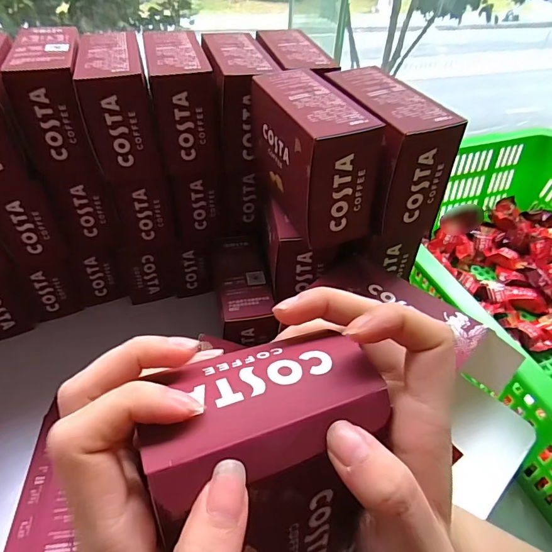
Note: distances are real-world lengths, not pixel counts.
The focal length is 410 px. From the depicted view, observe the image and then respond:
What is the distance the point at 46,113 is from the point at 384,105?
0.28m

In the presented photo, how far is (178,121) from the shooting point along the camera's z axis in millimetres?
356

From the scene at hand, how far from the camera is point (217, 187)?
16.80 inches

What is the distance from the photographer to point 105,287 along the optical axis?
1.607 ft

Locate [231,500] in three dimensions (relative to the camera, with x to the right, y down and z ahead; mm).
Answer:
(-14, 70, 127)

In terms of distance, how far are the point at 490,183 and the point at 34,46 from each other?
0.61 m

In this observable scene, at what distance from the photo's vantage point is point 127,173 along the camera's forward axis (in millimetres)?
374

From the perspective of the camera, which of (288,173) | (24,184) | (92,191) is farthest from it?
(92,191)

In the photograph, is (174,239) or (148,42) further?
(174,239)

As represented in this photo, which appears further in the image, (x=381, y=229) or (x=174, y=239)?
(x=174, y=239)

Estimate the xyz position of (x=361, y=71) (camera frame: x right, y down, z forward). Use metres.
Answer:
(0.072, -0.174, 0.348)

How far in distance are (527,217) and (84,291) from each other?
66.0 cm

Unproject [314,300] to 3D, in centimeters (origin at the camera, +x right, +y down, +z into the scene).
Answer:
(1.6, 1.0, 17.5)

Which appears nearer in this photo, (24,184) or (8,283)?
(24,184)

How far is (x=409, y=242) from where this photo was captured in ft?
1.15

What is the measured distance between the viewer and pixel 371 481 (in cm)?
13.1

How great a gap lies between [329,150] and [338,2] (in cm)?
77.3

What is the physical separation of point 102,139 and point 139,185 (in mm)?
57

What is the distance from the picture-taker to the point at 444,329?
0.15 metres

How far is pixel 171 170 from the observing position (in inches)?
15.22

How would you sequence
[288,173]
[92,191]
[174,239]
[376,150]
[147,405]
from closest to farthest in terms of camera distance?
1. [147,405]
2. [376,150]
3. [288,173]
4. [92,191]
5. [174,239]

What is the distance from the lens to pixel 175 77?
13.15 inches

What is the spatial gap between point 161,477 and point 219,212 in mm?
357
